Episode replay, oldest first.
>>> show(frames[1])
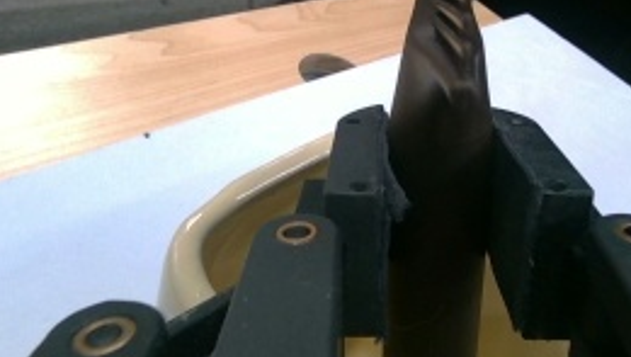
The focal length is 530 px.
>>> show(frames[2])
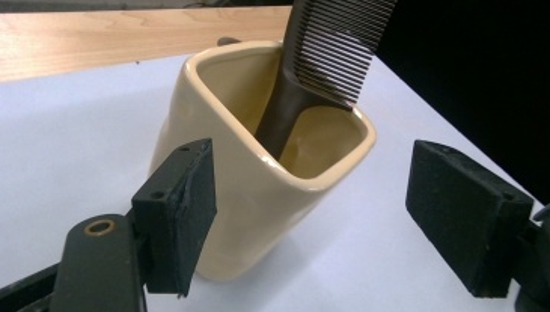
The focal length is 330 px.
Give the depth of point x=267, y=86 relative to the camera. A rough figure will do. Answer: 20 centimeters
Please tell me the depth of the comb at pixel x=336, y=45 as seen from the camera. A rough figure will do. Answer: 17 centimeters
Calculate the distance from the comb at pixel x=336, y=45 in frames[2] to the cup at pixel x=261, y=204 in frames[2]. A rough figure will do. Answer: 9 centimeters
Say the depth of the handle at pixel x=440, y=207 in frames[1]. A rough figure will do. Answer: 9 centimeters
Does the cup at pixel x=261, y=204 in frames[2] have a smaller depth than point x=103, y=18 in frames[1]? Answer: yes
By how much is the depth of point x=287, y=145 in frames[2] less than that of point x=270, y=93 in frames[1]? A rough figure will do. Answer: 14 centimeters
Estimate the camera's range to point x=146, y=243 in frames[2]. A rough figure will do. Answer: 7 centimeters
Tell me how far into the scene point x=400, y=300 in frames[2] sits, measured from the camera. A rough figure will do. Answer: 25 centimeters
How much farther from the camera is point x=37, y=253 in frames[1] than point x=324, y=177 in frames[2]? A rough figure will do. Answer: 8 centimeters
